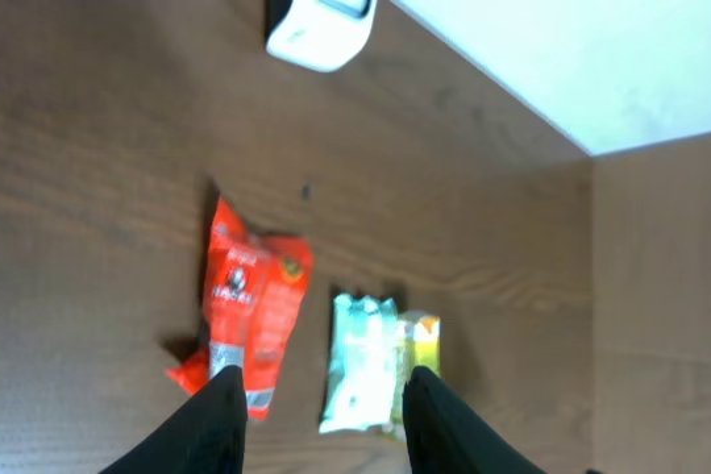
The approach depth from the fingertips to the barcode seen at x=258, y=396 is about 7 inches.
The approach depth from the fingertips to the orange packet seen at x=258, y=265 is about 8 inches.
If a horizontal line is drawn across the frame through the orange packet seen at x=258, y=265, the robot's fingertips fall below it.
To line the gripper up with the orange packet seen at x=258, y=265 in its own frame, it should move 2 inches to the left and 4 inches down.
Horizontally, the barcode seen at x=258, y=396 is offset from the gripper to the left.
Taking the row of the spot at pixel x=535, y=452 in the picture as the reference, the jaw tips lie above it.
